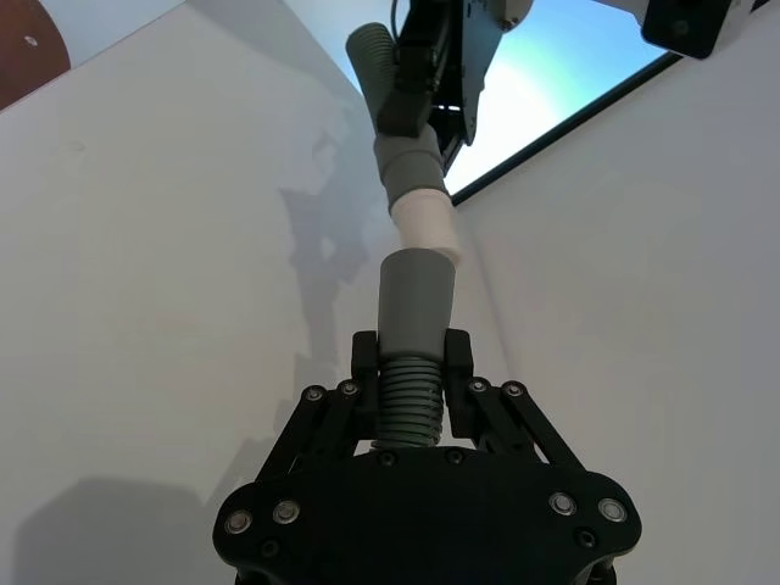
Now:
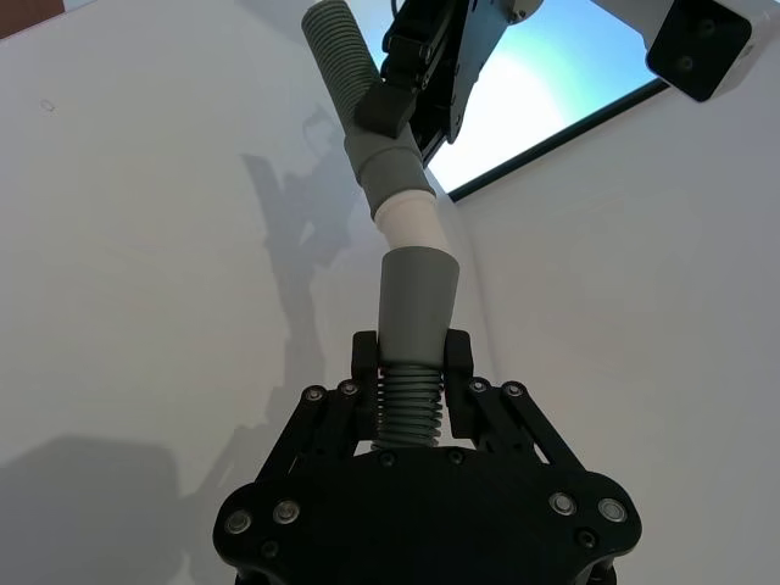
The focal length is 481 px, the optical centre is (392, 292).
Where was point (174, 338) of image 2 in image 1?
[197, 350]
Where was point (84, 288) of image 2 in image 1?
[114, 309]
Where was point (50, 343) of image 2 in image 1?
[89, 360]
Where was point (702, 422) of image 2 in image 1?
[711, 401]
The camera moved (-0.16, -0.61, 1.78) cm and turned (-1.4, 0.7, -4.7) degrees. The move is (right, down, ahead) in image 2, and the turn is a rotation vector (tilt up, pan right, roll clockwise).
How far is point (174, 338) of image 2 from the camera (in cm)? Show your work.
Match in image 1: (197, 350)
Lens distortion: small
Without the rotation = (197, 350) rotated by (1.4, -0.7, 4.7) degrees = (187, 322)
Parallax in y = 322 − 338 = -16 px
Pixels from centre = 322 − 292 = 30 px
Depth = (focal length × move down − pixels from centre × move ahead) ÷ parallax = (481 × (-0.61) − 30 × 1.78) ÷ (-16) = (-293.41 − 53.4) ÷ (-16) = -346.81 ÷ (-16) = 21.7 cm
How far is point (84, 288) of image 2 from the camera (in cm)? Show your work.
Match in image 1: (114, 309)
Lens distortion: small
Without the rotation = (114, 309) rotated by (1.4, -0.7, 4.7) degrees = (106, 274)
Parallax in x = 106 − 84 = 22 px
Pixels from centre = 106 − 392 = -286 px
Depth = (focal length × move right − pixels from centre × move ahead) ÷ parallax = (481 × (-0.16) − (-286) × 1.78) ÷ 22 = (-76.96 − (-509.08)) ÷ 22 = 432.12 ÷ 22 = 19.6 cm
